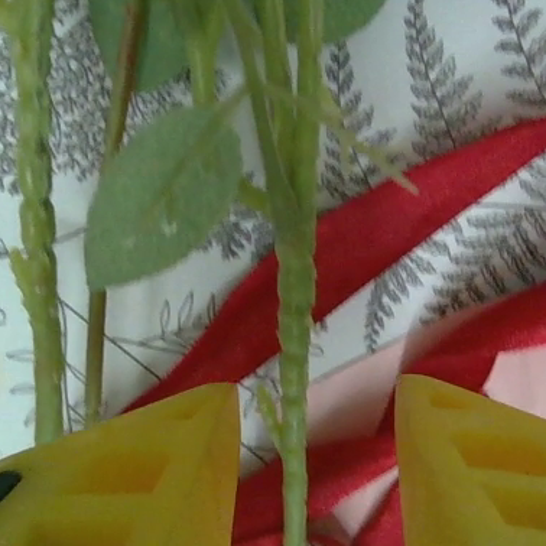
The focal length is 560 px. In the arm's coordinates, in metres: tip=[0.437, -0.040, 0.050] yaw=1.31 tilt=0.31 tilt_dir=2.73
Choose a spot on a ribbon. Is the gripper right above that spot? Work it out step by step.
Ribbon: at (363, 239)
Going straight down, the gripper lands at: (307, 356)
Offset right in the picture ≈ 0.013 m
Offset up in the picture ≈ 0.022 m
Picture right, in the arm's axes = (cos(yaw), sin(yaw)) = (cos(1.31), sin(1.31)) = (0.258, 0.966)
Picture up, in the arm's axes = (-sin(yaw), cos(yaw)) = (-0.966, 0.258)
Move = offset right · picture right + offset up · picture up = 0.013 · (0.258, 0.966) + 0.022 · (-0.966, 0.258) = (-0.018, 0.018) m
Goal = tip + move = (0.437, -0.040) + (-0.018, 0.018) = (0.419, -0.022) m
Distance to move = √((-0.018)² + 0.018²) = 0.025 m
Lined up (within 0.02 m)? 0.025 ≥ 0.02, so no
